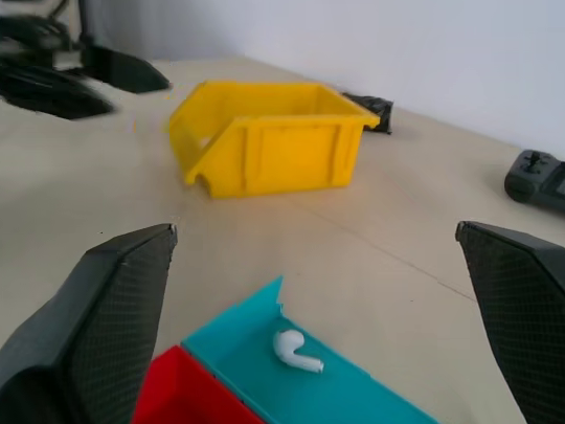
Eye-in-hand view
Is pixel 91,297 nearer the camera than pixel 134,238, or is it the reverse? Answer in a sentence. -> Pixel 91,297 is nearer.
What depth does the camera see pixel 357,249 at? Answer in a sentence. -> It's roughly 37.5 cm from the lens.
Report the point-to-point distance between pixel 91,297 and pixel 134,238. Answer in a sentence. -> I get 2.3 cm.
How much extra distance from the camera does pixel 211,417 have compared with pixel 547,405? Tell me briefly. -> 13.9 cm.
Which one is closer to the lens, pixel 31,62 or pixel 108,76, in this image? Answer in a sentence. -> Pixel 31,62 is the nearer one.
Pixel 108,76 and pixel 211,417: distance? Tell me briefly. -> Just about 26.6 cm.
